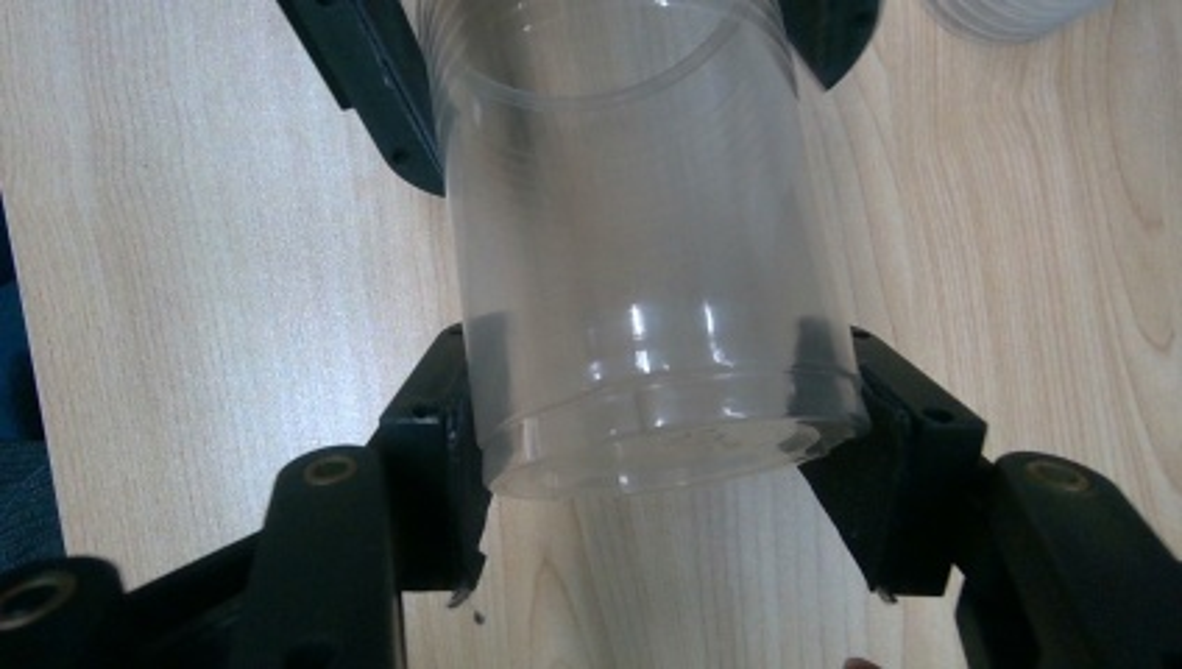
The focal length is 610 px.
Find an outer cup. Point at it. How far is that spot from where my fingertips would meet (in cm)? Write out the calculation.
Where the fingertips would meet: at (637, 368), depth ~ 11.2 cm
Outer cup: at (659, 338), depth ~ 6.9 cm
Forward = object depth - fingertip depth = 6.9 - 11.2 = -4.3 cm
Right of the fingertips ~ -0.1 cm
Down from the fingertips ~ -0.6 cm
Distance = sqrt(forward**2 + right**2 + down**2) = sqrt((-4.3)**2 + (-0.1)**2 + (-0.6)**2) = 4.3 cm
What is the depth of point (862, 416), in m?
0.076
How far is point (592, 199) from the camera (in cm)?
7.3
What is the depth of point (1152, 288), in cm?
20.8
